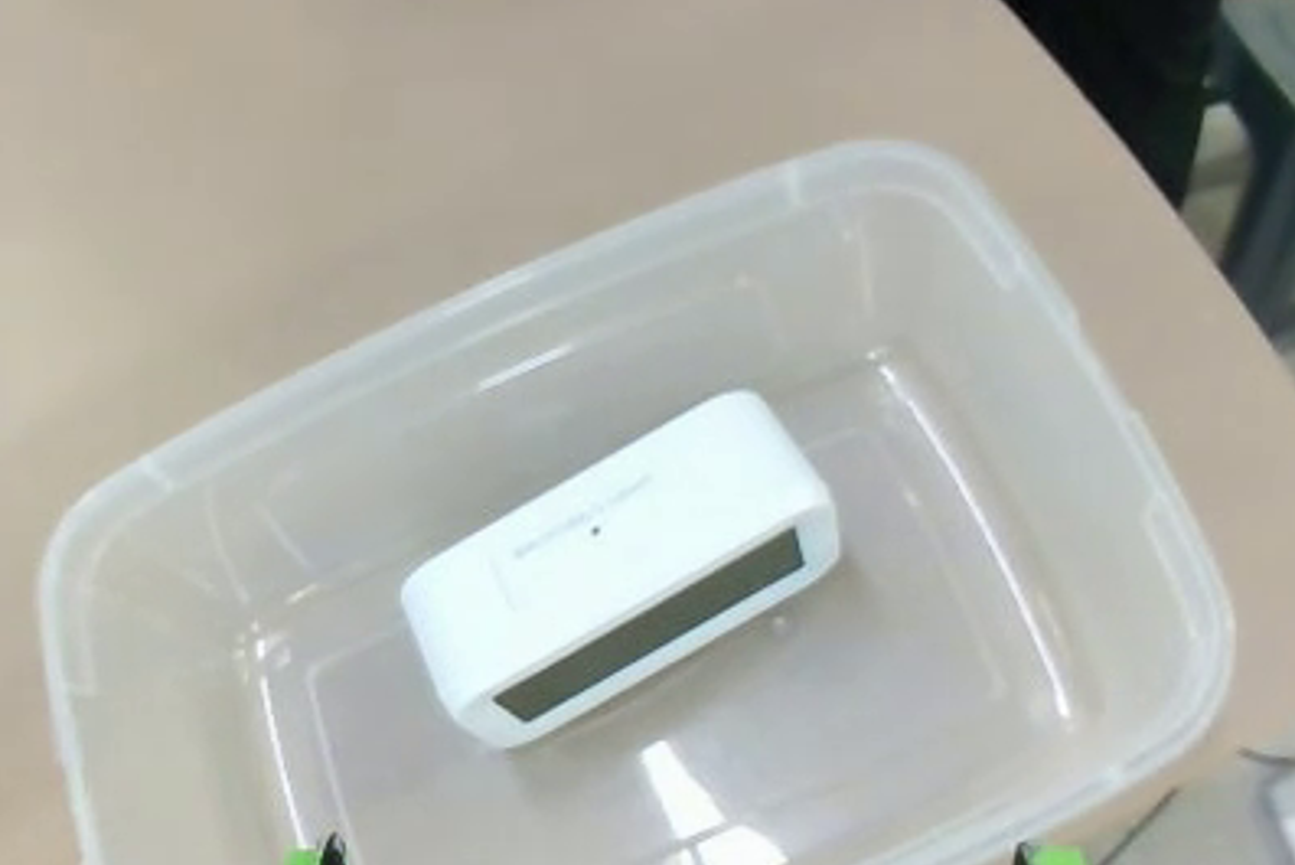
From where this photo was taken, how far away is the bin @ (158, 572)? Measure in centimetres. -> 39.8
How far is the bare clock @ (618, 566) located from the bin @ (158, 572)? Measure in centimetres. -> 16.8
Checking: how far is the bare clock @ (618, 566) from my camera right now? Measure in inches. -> 13.8
